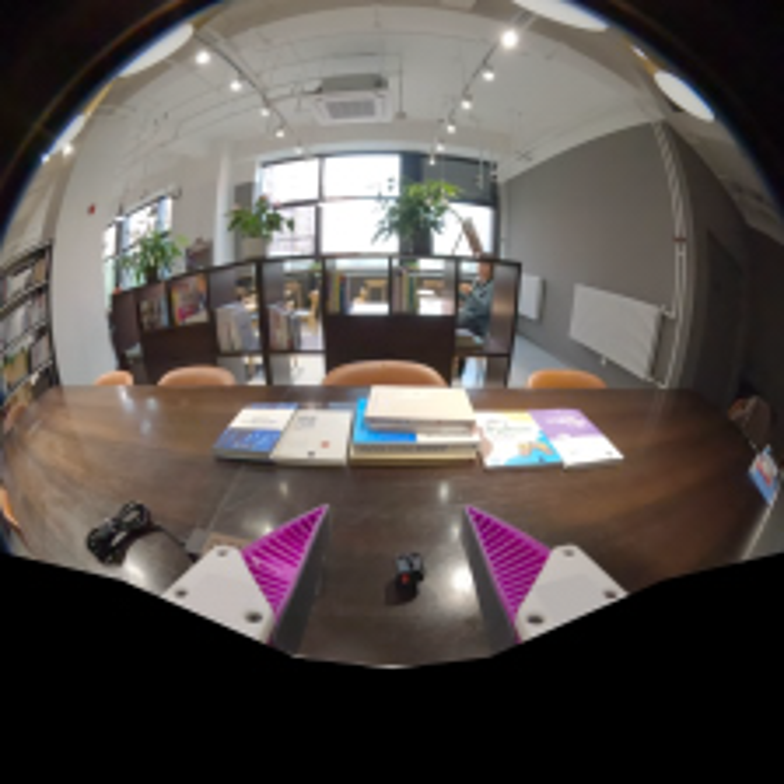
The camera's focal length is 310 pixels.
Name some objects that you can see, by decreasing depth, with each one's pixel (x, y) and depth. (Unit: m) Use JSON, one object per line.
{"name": "white radiator", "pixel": [530, 302], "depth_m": 4.718}
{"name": "white radiator", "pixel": [624, 330], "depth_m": 2.447}
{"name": "green potted plant", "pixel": [257, 225], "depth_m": 1.729}
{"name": "green potted plant", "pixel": [421, 208], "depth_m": 1.539}
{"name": "orange chair", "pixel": [544, 379], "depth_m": 1.091}
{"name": "orange chair", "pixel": [362, 372], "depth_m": 1.065}
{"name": "orange chair", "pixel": [201, 376], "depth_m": 1.051}
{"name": "book", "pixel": [509, 439], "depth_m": 0.704}
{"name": "book", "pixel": [313, 435], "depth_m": 0.696}
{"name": "book", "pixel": [390, 407], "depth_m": 0.685}
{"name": "book", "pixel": [579, 442], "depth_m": 0.671}
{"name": "book", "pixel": [253, 435], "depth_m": 0.660}
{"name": "book", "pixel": [467, 456], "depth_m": 0.629}
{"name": "book", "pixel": [365, 442], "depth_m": 0.624}
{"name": "small black object", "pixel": [407, 568], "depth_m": 0.349}

